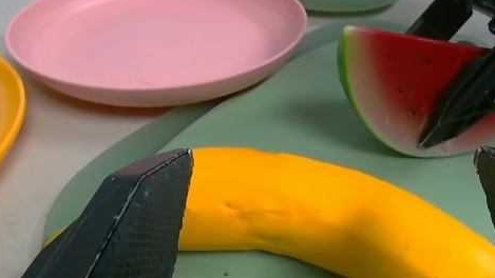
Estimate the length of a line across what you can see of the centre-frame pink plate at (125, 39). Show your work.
True size ~ 18.1 cm
Endpoints: (7, 44), (303, 32)
Size in pixels = sqrt((303 - 7)**2 + (44 - 32)**2) = 296 px
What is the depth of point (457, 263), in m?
0.136
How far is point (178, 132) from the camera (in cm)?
22.6
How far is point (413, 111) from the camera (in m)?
0.210
